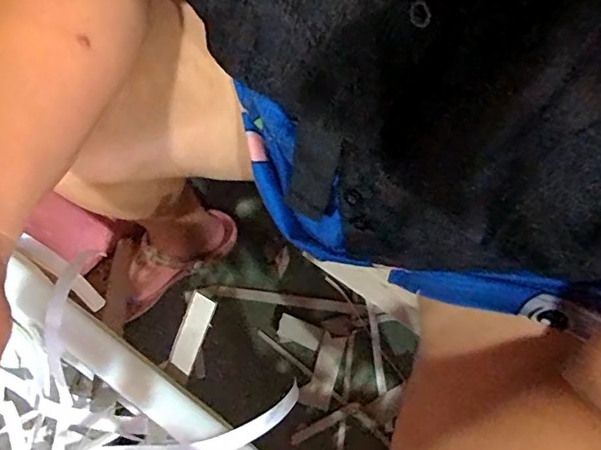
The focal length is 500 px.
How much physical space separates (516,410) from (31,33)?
0.988 ft

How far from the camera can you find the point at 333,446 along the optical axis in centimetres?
66.2

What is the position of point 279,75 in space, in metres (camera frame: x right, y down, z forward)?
(-0.012, -0.082, 0.280)

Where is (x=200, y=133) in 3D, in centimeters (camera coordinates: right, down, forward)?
(-8.0, -7.2, 39.9)

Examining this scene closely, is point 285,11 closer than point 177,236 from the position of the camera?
Yes

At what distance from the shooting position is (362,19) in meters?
0.24

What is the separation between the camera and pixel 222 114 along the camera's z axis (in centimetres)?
40.0

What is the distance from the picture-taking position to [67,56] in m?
0.27

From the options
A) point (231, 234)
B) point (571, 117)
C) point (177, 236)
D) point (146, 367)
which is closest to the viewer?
point (571, 117)

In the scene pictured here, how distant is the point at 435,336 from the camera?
0.36 m

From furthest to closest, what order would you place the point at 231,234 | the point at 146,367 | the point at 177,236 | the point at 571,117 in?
the point at 231,234
the point at 177,236
the point at 146,367
the point at 571,117

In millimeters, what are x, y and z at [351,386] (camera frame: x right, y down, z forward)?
(69, 226, 697)

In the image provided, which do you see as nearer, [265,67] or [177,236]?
[265,67]

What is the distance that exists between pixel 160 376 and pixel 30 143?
0.17 metres

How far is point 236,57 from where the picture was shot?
0.950 ft

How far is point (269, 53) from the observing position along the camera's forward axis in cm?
27.7

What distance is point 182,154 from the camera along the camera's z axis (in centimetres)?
40.5

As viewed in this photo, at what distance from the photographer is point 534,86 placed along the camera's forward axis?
204 millimetres

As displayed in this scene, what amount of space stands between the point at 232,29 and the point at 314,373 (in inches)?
20.80

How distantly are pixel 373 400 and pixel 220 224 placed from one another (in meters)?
0.33

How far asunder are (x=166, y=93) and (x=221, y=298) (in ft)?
1.40

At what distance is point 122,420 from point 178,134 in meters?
0.21

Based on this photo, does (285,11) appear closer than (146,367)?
Yes
